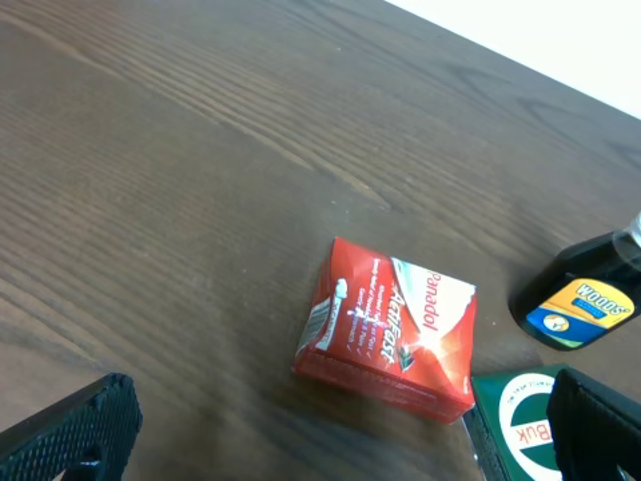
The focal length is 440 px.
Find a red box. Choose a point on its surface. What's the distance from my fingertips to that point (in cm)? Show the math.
Where the fingertips would meet: at (328, 394), depth ~ 9.5 cm
Red box: at (385, 346), depth ~ 20.5 cm
Forward = object depth - fingertip depth = 20.5 - 9.5 = 11.0 cm
Right of the fingertips ~ 2.6 cm
Down from the fingertips ~ 1.6 cm
Total distance = sqrt(forward**2 + right**2 + down**2) = sqrt(11.0**2 + 2.6**2 + 1.6**2) = 11.4 cm
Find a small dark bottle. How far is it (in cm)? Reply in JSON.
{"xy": [592, 289], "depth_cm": 23.3}
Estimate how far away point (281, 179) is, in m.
0.301
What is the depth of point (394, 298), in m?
0.223
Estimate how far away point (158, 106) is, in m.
0.313
